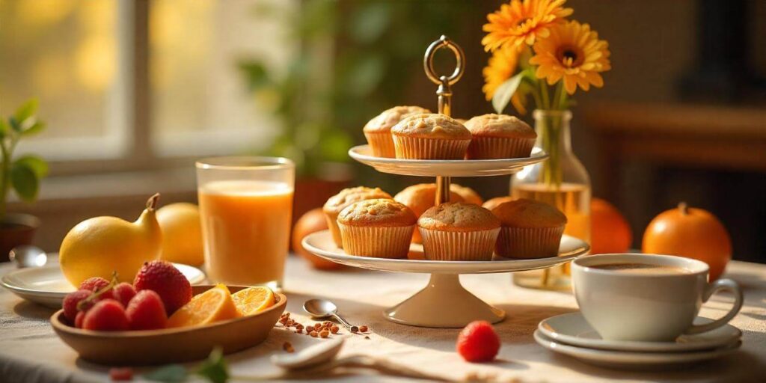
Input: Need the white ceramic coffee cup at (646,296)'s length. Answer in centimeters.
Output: About 12.6 cm, I think.
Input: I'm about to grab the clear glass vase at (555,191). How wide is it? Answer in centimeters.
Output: I'd estimate 7.7 cm.
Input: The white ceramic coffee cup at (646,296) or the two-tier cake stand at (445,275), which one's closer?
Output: It looks like the white ceramic coffee cup is nearer.
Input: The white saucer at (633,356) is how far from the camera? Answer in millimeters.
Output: 1014 mm.
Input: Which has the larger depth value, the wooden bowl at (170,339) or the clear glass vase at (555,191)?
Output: The clear glass vase lies farther out.
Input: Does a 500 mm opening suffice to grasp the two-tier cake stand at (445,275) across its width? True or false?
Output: True.
